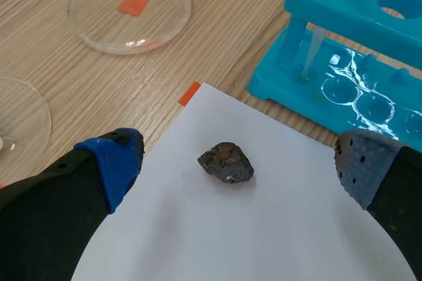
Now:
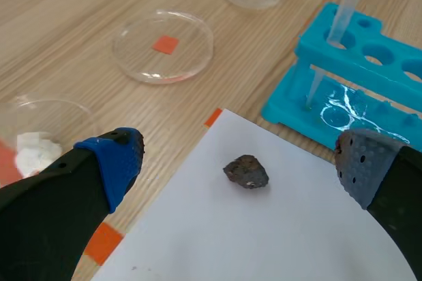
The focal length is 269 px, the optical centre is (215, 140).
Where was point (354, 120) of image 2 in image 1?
[363, 93]
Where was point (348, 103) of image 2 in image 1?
[356, 72]
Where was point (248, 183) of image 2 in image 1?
[228, 177]
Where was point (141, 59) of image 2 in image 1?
[103, 23]
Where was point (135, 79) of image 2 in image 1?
[96, 49]
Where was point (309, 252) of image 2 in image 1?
[302, 259]
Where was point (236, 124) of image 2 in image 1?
[216, 102]
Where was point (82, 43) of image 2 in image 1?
[32, 5]
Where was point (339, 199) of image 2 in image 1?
[341, 193]
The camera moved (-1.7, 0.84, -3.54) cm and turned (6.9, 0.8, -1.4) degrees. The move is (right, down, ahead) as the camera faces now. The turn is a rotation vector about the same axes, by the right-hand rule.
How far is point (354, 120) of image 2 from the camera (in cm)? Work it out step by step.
In image 1: (363, 93)
Lens distortion: small
Without the rotation = (363, 93) rotated by (-6.9, -0.8, 1.4) degrees = (357, 130)
Shift in y = 130 − 120 = 10 px
Pixels from centre = 130 − 140 = -10 px
Depth = (focal length × move down − pixels from centre × move ahead) / shift = (269 × 0.84 − (-10) × (-3.54)) / 10 = (225.96 − 35.4) / 10 = 190.56 / 10 = 19.1 cm
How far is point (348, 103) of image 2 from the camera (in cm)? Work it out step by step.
In image 1: (356, 72)
Lens distortion: small
Without the rotation = (356, 72) rotated by (-6.9, -0.8, 1.4) degrees = (349, 109)
Shift in y = 109 − 103 = 6 px, too small to triangulate
Estimated depth ≈ 20.0 cm
